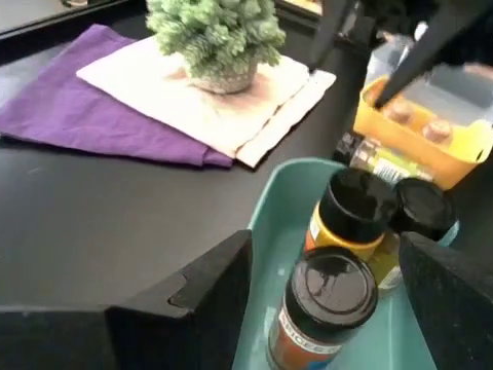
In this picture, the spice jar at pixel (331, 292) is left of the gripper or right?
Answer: I'd say right.
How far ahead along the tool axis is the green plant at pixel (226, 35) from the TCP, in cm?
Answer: Roughly 27.1 cm ahead of the tips.
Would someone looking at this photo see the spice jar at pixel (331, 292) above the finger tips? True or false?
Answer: False.
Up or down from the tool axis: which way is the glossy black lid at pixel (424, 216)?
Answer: You'd move down.
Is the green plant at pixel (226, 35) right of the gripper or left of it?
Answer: I'm going with left.
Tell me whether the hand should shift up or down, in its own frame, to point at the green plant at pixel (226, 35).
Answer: Move the gripper up.
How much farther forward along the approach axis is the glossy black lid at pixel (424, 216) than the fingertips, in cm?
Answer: About 9.4 cm.
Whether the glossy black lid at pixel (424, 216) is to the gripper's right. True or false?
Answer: True
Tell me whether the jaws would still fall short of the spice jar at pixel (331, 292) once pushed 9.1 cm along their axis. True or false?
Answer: False
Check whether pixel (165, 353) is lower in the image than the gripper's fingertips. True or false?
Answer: True.
